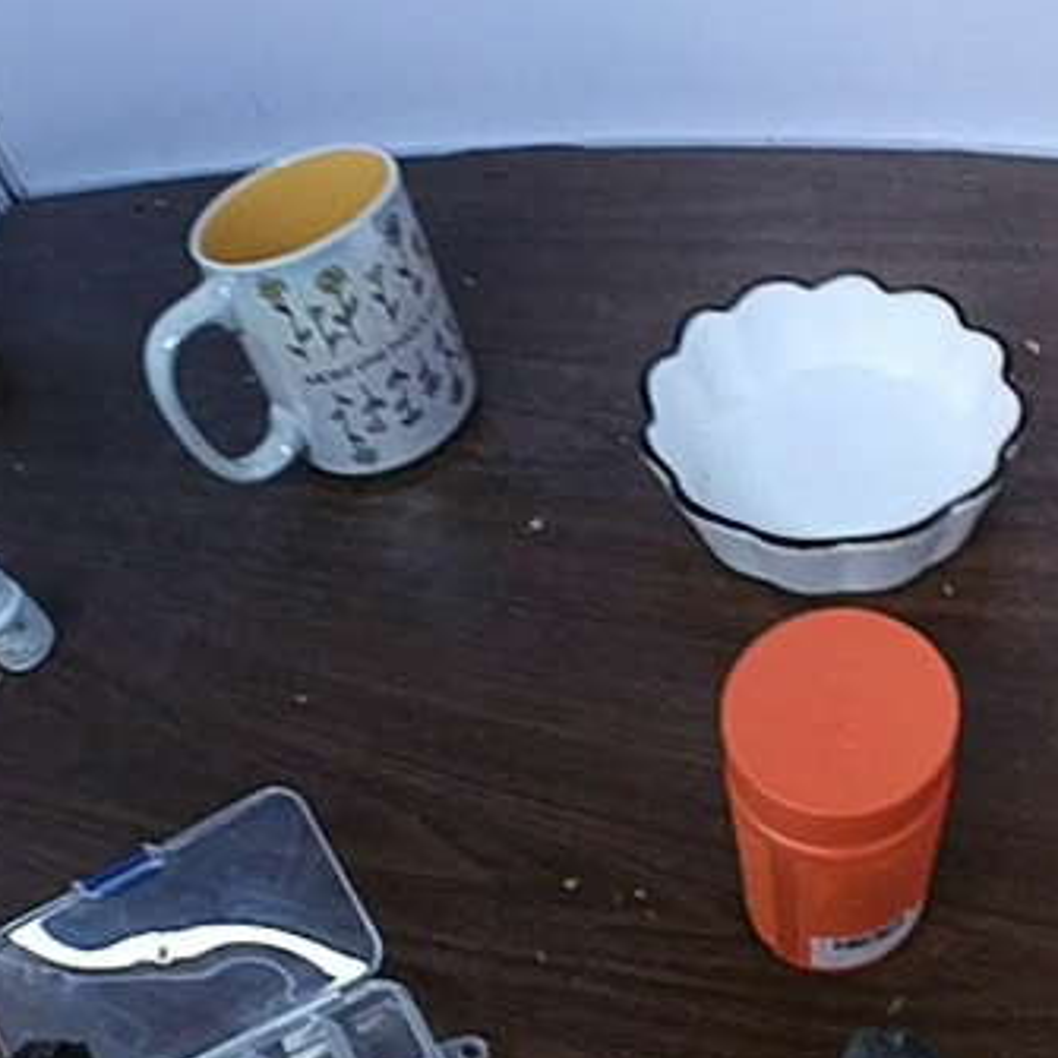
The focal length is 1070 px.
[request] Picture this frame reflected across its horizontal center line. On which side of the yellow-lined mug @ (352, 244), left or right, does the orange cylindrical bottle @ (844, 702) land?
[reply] right
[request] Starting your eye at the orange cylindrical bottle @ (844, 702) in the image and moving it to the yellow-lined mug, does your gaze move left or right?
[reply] left
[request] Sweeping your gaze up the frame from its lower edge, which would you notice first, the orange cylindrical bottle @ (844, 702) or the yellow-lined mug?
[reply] the orange cylindrical bottle
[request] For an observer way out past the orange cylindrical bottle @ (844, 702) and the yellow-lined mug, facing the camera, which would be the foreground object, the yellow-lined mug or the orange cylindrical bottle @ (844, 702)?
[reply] the yellow-lined mug
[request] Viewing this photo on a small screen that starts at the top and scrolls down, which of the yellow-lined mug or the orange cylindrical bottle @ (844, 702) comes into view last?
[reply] the orange cylindrical bottle
